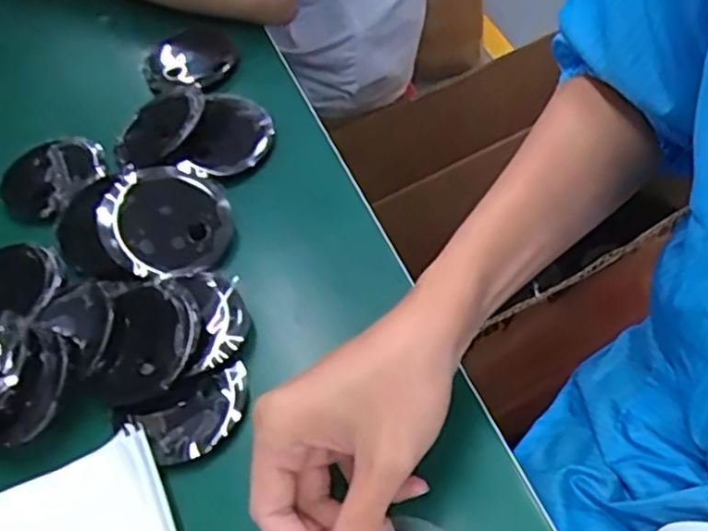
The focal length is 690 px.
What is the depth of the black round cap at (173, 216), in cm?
46.6
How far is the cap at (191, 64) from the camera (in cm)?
58.0
